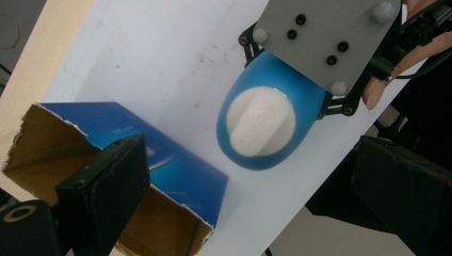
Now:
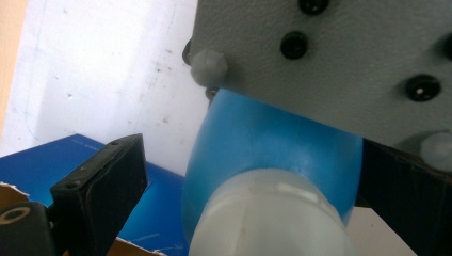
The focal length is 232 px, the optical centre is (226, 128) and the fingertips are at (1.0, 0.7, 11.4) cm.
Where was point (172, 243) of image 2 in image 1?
[195, 203]
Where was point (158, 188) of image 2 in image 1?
[183, 161]
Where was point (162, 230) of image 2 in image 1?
[187, 192]
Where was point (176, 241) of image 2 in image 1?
[198, 203]
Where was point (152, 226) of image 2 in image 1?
[181, 186]
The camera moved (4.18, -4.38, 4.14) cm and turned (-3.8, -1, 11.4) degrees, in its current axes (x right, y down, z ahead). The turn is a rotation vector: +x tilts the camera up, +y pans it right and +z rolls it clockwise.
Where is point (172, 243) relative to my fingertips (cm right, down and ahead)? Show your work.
Match in image 1: (195, 203)
Lens distortion: small
Without the rotation = (195, 203) rotated by (3.8, 1, -11.4) degrees = (213, 190)
Shift in y = 190 − 243 = -53 px
Pixels from centre = 190 − 128 = 62 px
Depth = (focal length × move down − pixels from centre × move ahead) / shift = (232 × (-4.38) − 62 × 4.14) / (-53) = (-1016.16 − 256.68) / (-53) = -1272.84 / (-53) = 24.0 cm
Right of the camera = (x − centre x) × depth / focal length = (172 − 226) × 24.0 / 232 = -5.6 cm
Down from the camera = (y − centre y) × depth / focal length = (243 − 128) × 24.0 / 232 = 11.9 cm
From the fingertips = (right, down, depth) − fingertips = (-5.6, 11.9, 24.0) − (1.0, 0.7, 11.4) = (-6.6, 11.2, 12.6) cm
Between the fingers? no
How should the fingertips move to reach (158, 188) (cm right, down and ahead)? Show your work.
Match in image 1: (183, 161)
Lens distortion: small
Without the rotation = (183, 161) rotated by (3.8, 1, -11.4) degrees = (193, 153)
Shift in x = 193 − 158 = 35 px
Pixels from centre = 193 − 226 = -33 px
Depth = (focal length × move right − pixels from centre × move ahead) / shift = (232 × 4.18 − (-33) × 4.14) / 35 = (969.76 − (-136.62)) / 35 = 1106.38 / 35 = 31.6 cm
Right of the camera = (x − centre x) × depth / focal length = (158 − 226) × 31.6 / 232 = -9.3 cm
Down from the camera = (y − centre y) × depth / focal length = (188 − 128) × 31.6 / 232 = 8.2 cm
From the fingertips = (right, down, depth) − fingertips = (-9.3, 8.2, 31.6) − (1.0, 0.7, 11.4) = (-10.3, 7.5, 20.2) cm
Between the fingers? no
